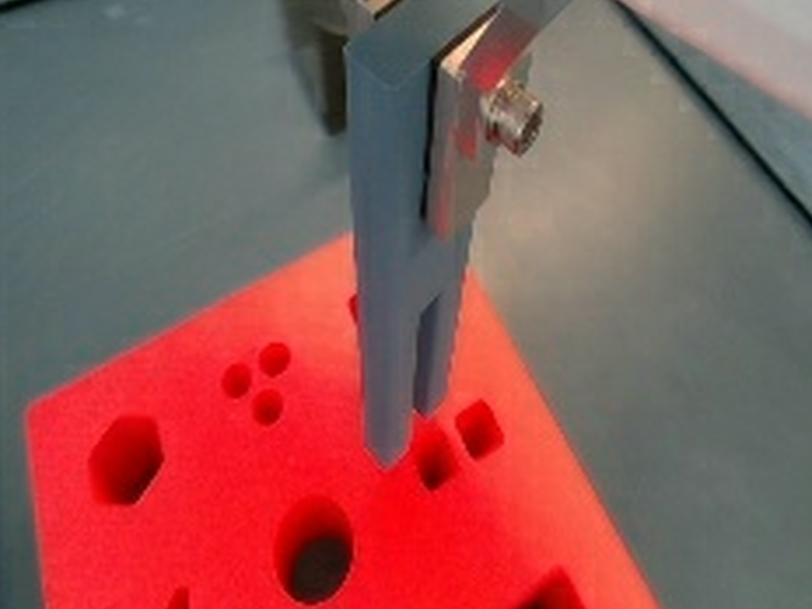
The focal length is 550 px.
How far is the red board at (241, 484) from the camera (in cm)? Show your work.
Actual size ≈ 25.5 cm
Edges: (36, 484), (589, 484)
Size in the image = 589 − 36 = 553 px
Depth = focal length × actual size ÷ size in the image = 550 × 25.5 ÷ 553 = 25.4 cm
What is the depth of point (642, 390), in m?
0.329
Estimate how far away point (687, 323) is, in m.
0.349
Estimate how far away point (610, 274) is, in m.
0.366
